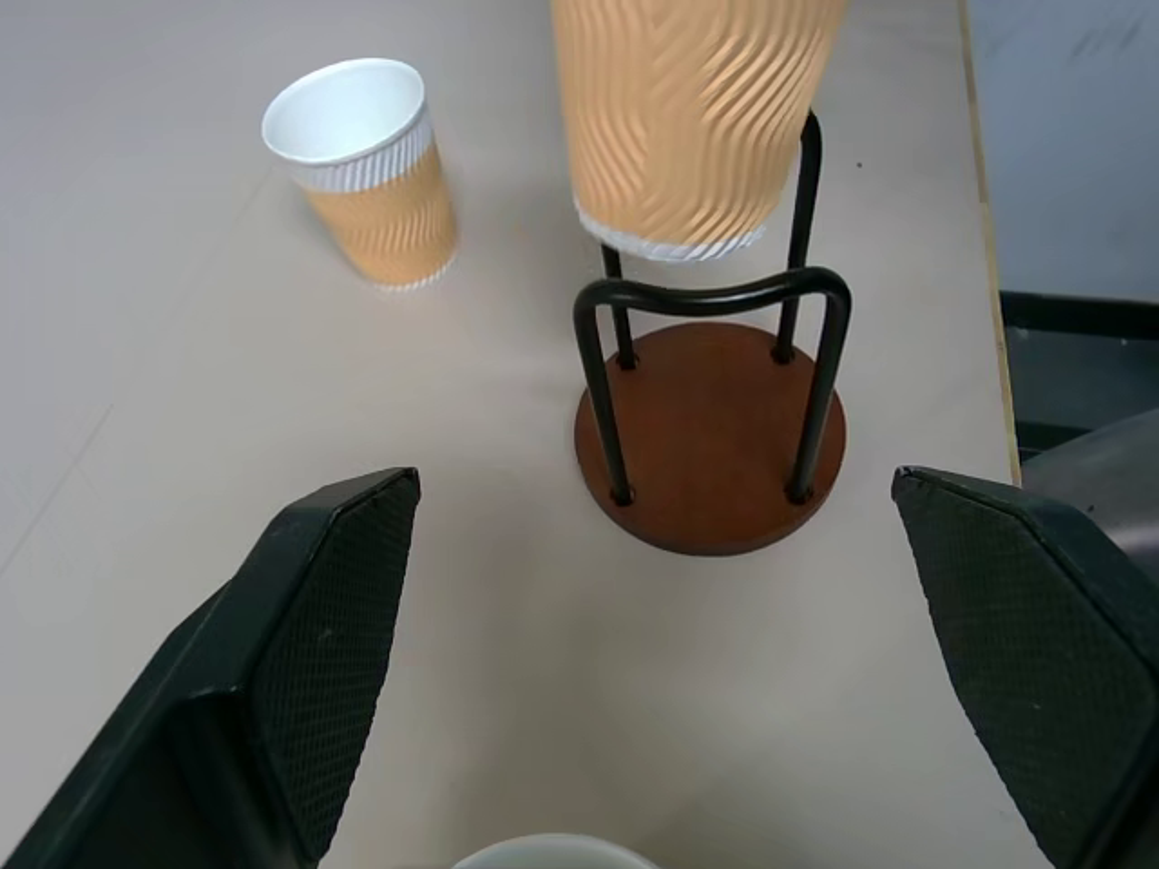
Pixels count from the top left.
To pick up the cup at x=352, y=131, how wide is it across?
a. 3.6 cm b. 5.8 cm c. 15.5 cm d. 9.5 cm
b.
